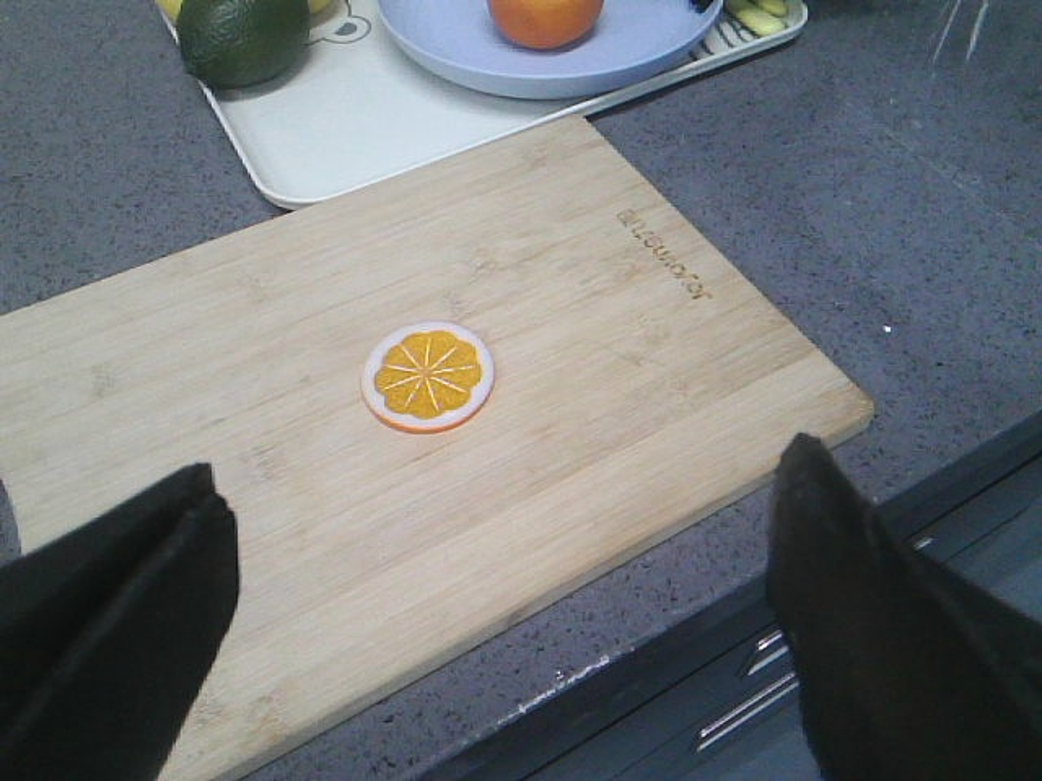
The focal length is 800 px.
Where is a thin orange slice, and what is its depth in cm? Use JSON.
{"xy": [429, 375], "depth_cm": 34.6}
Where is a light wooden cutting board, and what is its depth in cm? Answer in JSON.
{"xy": [653, 394], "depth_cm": 34.2}
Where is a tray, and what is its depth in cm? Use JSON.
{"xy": [360, 114], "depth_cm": 48.9}
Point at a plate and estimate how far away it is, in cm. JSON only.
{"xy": [642, 39], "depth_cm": 53.1}
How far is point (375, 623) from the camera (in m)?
0.284
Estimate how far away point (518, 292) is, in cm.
38.0
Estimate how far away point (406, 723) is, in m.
0.271
